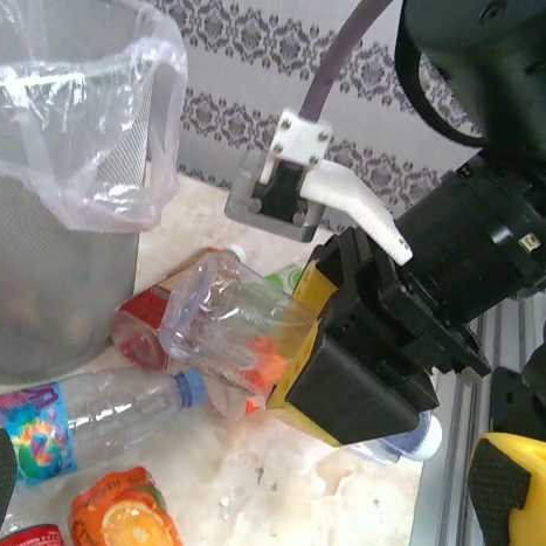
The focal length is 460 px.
Pushed sideways the long way to the frame's border, which border does the bin at (20,113) hit, left or right?
right
To reach the blue multicoloured label at (33,417) from the image centre, should the gripper move away from or towards the image's left edge?
towards
